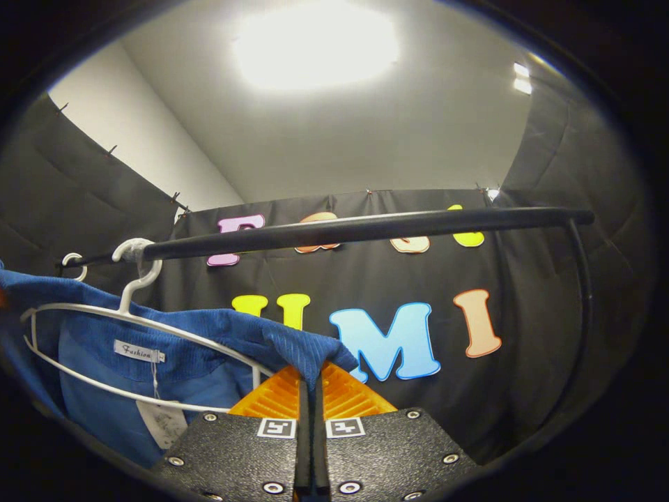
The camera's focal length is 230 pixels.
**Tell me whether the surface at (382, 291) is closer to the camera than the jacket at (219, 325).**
nope

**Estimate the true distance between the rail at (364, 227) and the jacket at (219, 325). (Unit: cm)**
roughly 15 cm

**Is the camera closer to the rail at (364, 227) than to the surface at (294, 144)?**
yep

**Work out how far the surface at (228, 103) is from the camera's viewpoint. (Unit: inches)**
roughly 58 in

